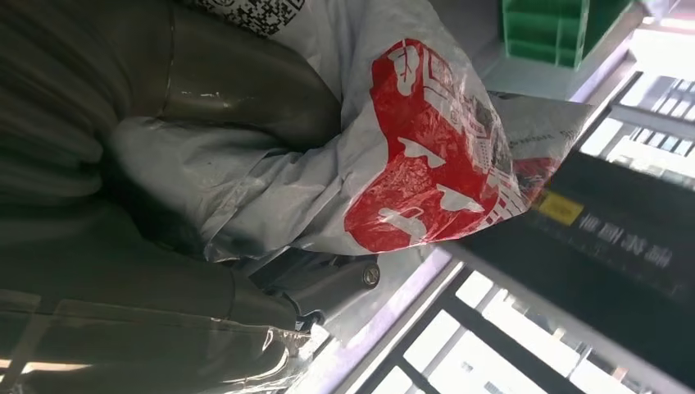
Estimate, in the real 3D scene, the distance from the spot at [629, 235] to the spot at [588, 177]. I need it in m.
roughly 0.06 meters
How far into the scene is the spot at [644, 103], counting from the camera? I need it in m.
It's roughly 2.34 meters from the lens.
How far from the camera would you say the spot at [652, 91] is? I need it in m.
The spot at [652, 91] sits about 2.35 meters away.
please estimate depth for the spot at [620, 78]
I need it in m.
2.36 meters.
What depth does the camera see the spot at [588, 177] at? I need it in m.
Around 0.28 meters.
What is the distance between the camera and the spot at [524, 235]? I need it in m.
It's roughly 0.27 meters from the lens.
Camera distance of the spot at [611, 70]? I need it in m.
The camera is 2.35 meters from the spot at [611, 70].
